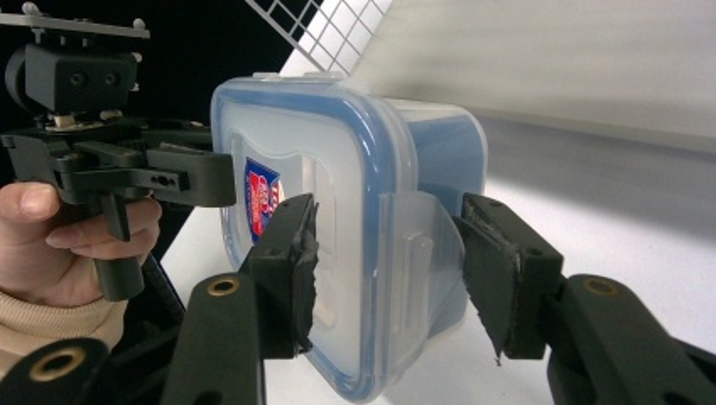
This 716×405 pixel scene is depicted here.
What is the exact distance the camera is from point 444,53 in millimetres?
305

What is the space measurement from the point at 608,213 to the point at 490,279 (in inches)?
6.12

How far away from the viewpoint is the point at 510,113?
9.79 inches

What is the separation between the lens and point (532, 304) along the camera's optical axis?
0.222 ft

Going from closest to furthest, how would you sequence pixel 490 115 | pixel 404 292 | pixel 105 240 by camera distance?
pixel 404 292, pixel 105 240, pixel 490 115

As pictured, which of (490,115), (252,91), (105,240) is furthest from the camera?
(490,115)

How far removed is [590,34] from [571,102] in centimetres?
4.8

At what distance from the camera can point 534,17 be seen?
26.2 centimetres

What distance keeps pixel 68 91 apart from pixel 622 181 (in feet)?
0.96

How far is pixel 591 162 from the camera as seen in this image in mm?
207

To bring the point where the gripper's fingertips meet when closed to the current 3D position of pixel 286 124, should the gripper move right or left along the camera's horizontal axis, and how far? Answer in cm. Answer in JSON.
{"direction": "left", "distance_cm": 3.0}

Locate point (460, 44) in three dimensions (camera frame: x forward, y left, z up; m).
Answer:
(0.298, -0.084, 0.128)

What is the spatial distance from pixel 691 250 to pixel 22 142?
31.6cm

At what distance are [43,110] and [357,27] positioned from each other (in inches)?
12.17

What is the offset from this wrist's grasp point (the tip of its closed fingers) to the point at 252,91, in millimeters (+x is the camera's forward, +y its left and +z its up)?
(22, 47, 47)

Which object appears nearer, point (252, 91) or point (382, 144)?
point (382, 144)

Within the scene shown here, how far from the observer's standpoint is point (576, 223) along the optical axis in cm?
20.0

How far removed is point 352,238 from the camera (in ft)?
0.28

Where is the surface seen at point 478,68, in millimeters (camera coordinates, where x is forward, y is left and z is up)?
(278, -92, 102)

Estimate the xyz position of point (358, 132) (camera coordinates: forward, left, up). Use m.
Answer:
(0.079, 0.000, 0.015)

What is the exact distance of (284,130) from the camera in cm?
11.2

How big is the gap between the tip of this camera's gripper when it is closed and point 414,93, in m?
0.22

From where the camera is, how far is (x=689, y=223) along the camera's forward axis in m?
0.17

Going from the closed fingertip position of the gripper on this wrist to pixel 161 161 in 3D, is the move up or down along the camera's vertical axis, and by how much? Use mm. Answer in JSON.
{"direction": "up", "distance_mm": 25}

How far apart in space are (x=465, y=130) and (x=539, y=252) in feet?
0.16

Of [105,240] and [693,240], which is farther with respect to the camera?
[105,240]
